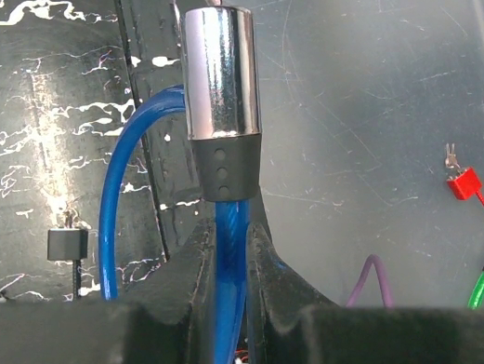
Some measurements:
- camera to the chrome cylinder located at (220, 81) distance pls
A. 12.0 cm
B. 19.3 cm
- A. 12.0 cm
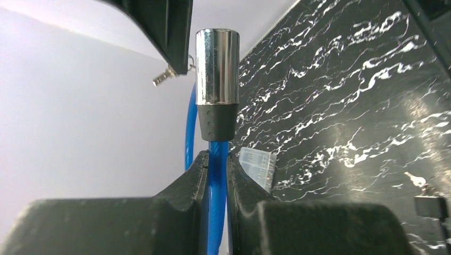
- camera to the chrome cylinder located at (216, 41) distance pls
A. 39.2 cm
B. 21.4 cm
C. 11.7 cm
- C. 11.7 cm
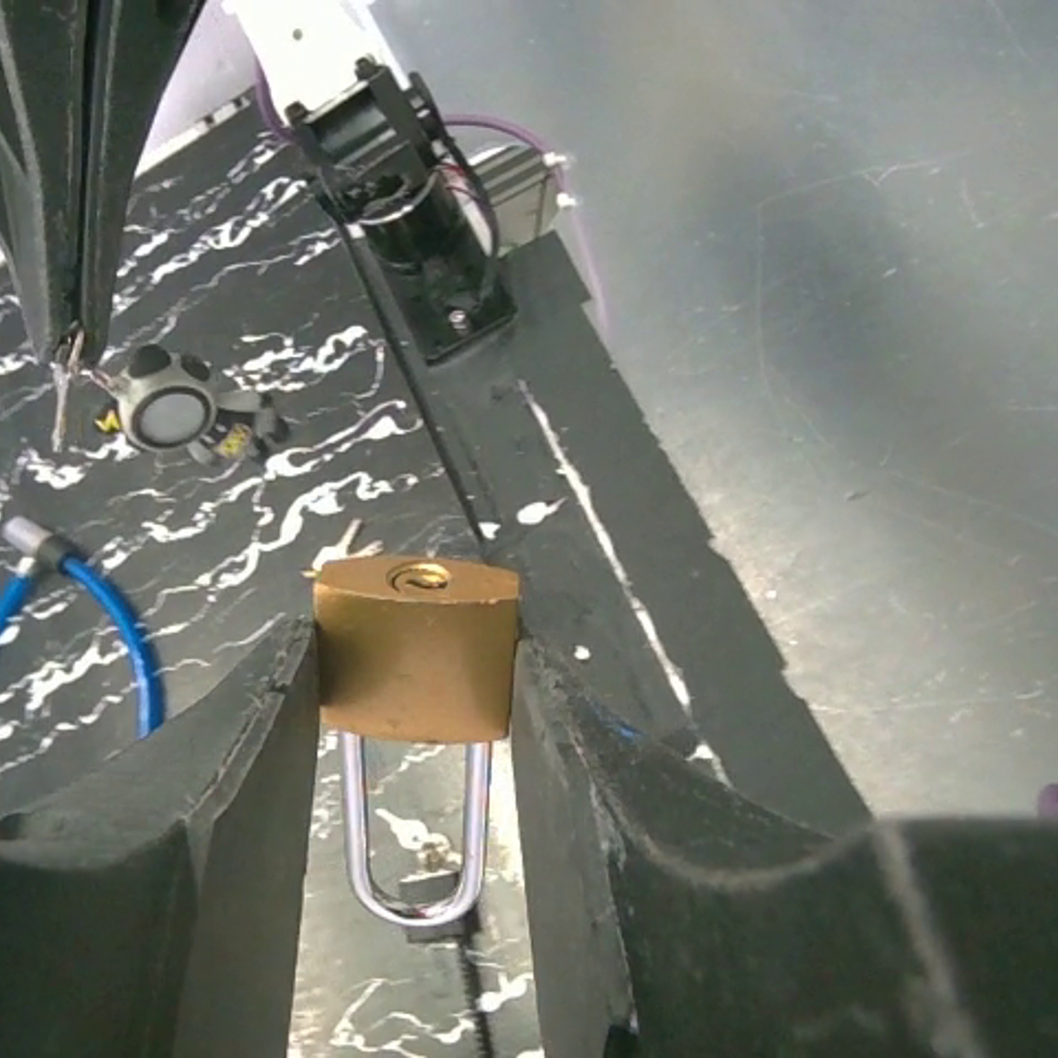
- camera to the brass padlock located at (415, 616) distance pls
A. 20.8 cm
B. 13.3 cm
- B. 13.3 cm
